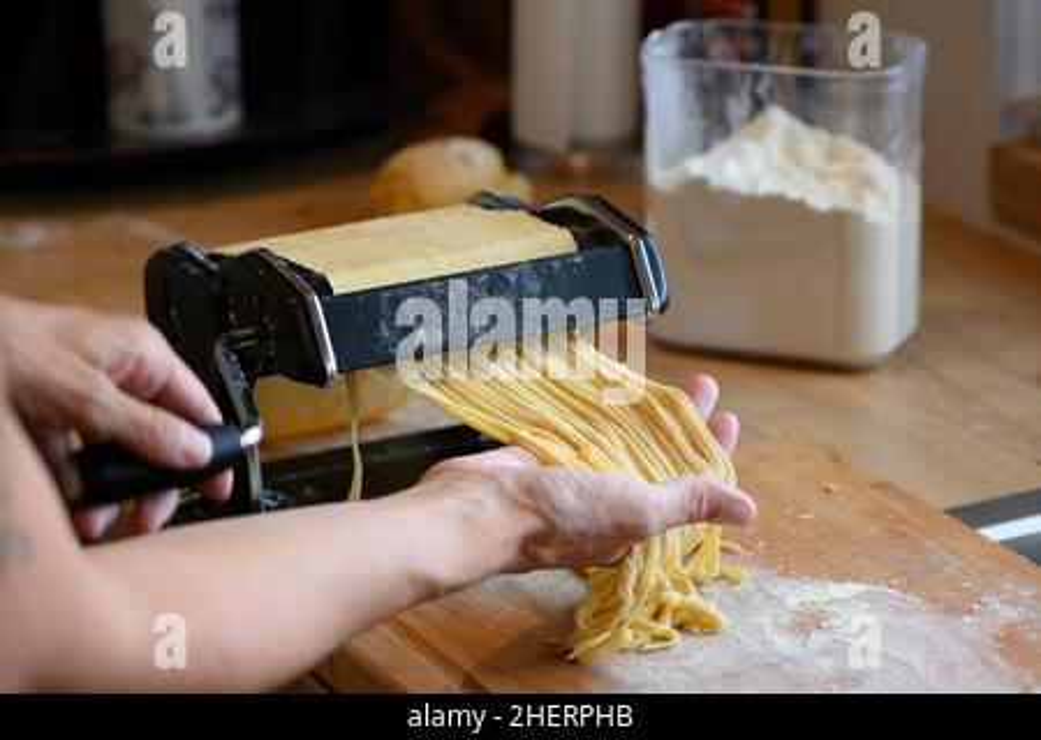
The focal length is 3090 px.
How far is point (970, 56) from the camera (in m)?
1.734
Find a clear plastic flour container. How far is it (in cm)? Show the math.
Position in the image: (785, 188)
Opposite edges: (748, 26), (822, 359)
Apparent size = √((822 − 748)² + (359 − 26)²) = 341 px
Physical size ≈ 16.6 cm
Distance = focal length × physical size ÷ apparent size = 3090 × 16.6 ÷ 341 = 150.4 cm
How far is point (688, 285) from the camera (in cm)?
152.6
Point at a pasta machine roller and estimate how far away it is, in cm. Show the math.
Position in the image: (364, 322)
Opposite edges: (174, 345), (660, 257)
Apparent size = √((660 − 174)² + (345 − 257)²) = 494 px
Physical size ≈ 20.5 cm
Distance = focal length × physical size ÷ apparent size = 3090 × 20.5 ÷ 494 = 128.2 cm
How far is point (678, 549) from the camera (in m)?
1.231
